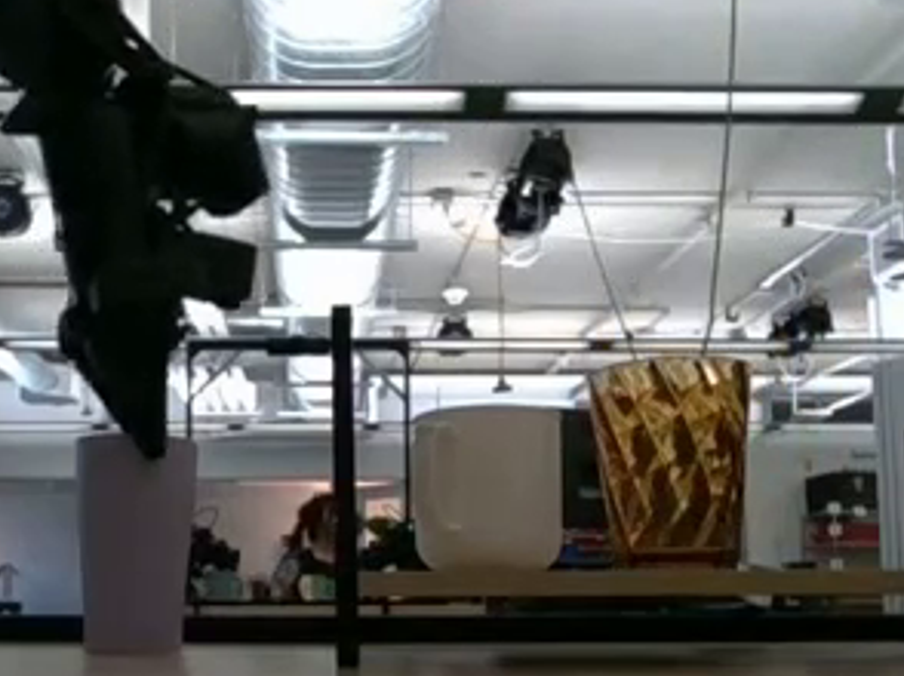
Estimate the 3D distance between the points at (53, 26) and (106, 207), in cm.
10.2
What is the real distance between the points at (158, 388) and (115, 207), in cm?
10.5
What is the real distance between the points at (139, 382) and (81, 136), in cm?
14.2
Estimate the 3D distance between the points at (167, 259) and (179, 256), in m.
0.007
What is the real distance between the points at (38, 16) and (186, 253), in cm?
16.8
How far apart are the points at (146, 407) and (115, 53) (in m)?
0.20
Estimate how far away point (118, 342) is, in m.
0.56
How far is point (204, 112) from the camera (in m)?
0.61
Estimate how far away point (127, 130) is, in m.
0.58
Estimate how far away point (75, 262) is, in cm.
57.6
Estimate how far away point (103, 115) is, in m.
0.57
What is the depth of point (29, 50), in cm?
57.1
